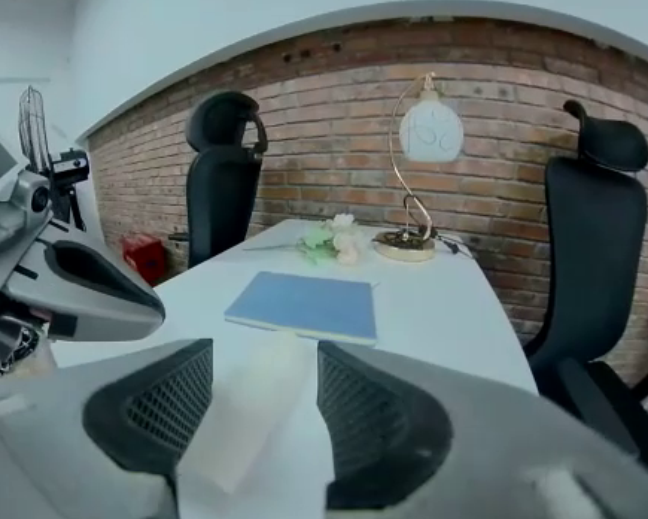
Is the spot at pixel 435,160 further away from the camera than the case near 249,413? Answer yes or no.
Yes
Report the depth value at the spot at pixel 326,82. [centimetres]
65.1 cm
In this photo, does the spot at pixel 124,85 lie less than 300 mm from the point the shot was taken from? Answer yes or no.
No
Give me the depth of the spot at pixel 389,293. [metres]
0.400 m
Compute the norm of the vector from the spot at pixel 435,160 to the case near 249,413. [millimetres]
507 mm
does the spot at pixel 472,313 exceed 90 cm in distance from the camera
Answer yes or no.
No
